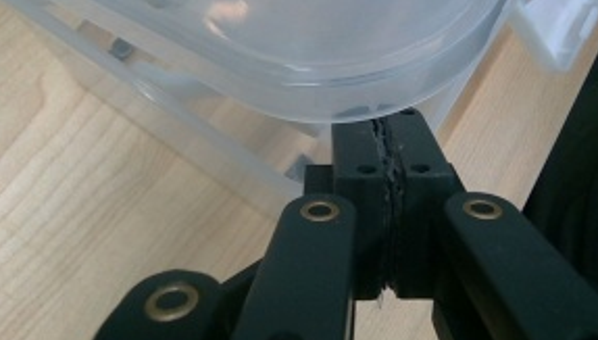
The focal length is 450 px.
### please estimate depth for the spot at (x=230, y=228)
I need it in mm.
236

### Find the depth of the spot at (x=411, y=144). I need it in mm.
96

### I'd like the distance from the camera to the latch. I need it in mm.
206

